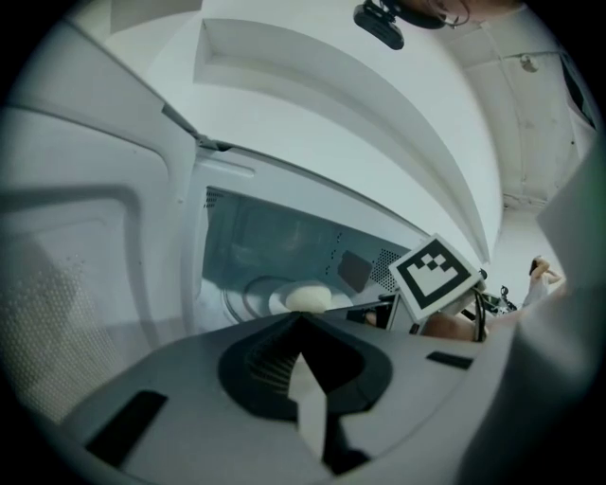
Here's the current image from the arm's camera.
Can you tell how far the spot at x=410, y=190 is from the camera?
(A) 56.5 cm
(B) 36.0 cm

(A)

Give the 3D distance separating the spot at x=313, y=198 and the spot at x=198, y=152.
(A) 9.0 cm
(B) 5.6 cm
(C) 14.4 cm

(A)

what is distance of the spot at x=198, y=152 to the camera
(A) 28.7 cm
(B) 56.5 cm
(C) 14.5 cm
(D) 7.4 cm

(D)

What depth does the camera see the spot at x=406, y=224 at?
(A) 15.4 cm
(B) 22.0 cm

(A)

Quick one: depth of the spot at x=212, y=287?
(A) 10.8 cm
(B) 5.3 cm
(C) 2.6 cm
(D) 22.0 cm

(D)

is the spot at x=313, y=198 behind the spot at x=213, y=130 depth-wise
(A) No
(B) Yes

(A)

Please report the distance between the lens and the spot at x=347, y=175.
(A) 22.2 cm
(B) 95.0 cm
(C) 10.8 cm
(D) 46.0 cm

(D)

